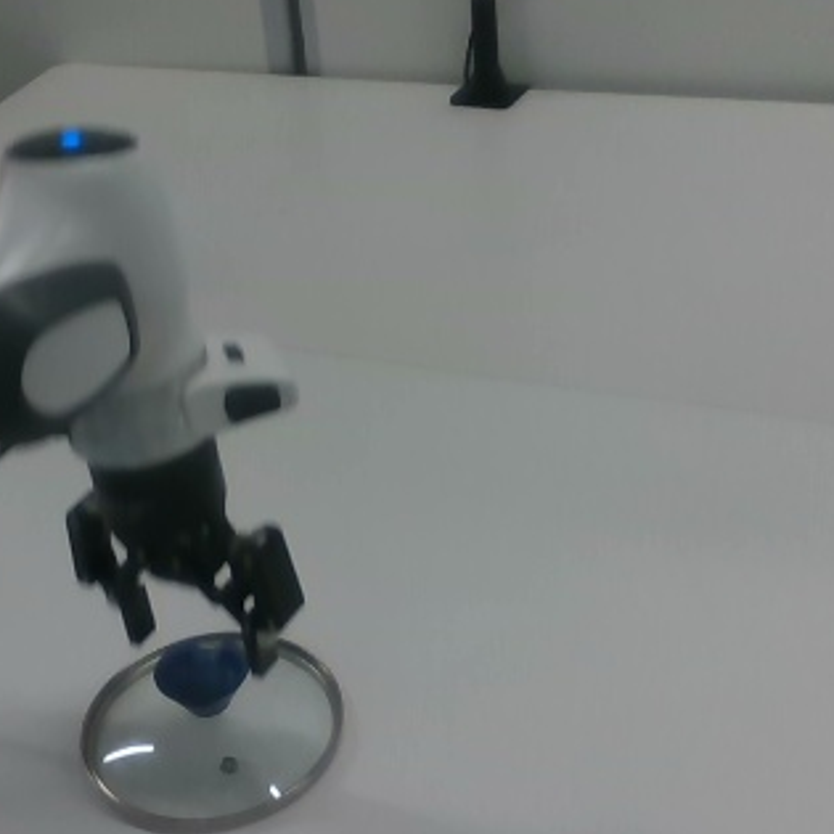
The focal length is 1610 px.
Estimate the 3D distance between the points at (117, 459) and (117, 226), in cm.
13.6
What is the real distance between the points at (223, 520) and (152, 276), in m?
0.167
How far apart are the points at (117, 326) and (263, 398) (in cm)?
11.7
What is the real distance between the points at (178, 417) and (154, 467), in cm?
3.9
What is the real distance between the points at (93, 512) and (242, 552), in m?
0.111
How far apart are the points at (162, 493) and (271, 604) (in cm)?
9.2
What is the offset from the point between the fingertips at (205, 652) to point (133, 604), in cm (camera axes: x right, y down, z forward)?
-4.5, -2.9, 0.5
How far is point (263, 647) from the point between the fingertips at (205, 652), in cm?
5.8
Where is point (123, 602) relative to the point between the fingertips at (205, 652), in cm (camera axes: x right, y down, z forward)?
-5.1, -3.1, 0.0
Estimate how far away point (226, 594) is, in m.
0.932
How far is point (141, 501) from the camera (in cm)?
89.1
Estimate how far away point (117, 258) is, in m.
0.805
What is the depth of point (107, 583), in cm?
99.6
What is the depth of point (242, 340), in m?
0.905
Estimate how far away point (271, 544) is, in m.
0.912
